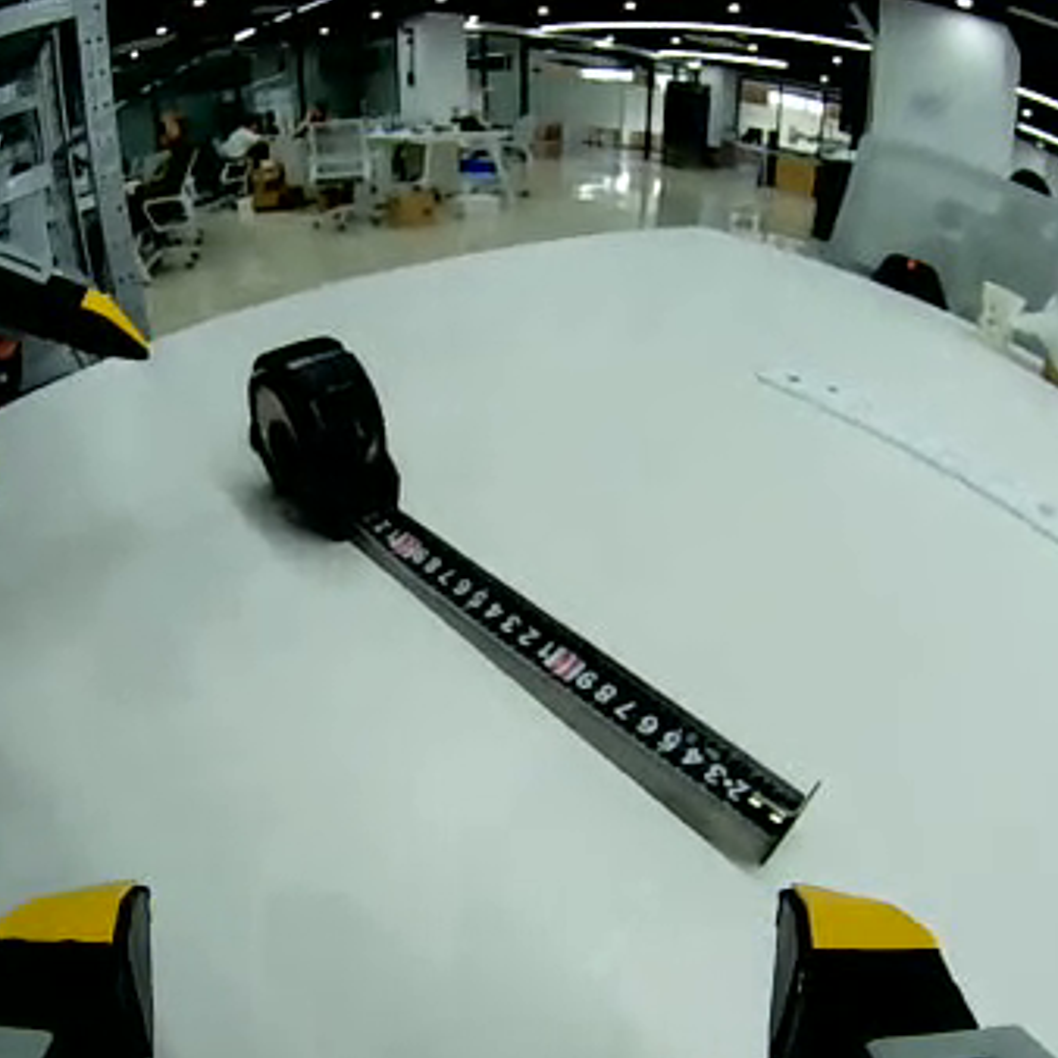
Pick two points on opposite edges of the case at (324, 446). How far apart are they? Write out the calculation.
Physical size ≈ 9.1 cm
Edge pixels: (285, 347), (355, 522)
Size in the image = √((355 − 285)² + (522 − 347)²) = 188 px
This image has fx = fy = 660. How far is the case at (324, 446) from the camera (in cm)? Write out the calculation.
Depth = focal length × physical size / size in the image = 660 × 9.1 / 188 = 31.9 cm
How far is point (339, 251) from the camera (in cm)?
361.6
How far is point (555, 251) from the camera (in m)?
0.797
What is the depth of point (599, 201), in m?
4.349
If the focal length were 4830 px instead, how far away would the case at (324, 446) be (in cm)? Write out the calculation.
Depth = focal length × physical size / size in the image = 4830 × 9.1 / 188 = 233.8 cm
